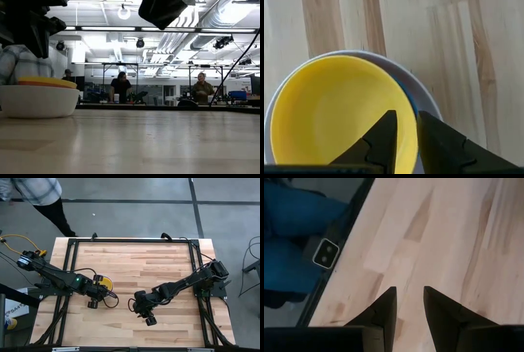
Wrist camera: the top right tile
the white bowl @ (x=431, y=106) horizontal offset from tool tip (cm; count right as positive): 2
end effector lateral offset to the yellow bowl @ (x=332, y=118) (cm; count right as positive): -6
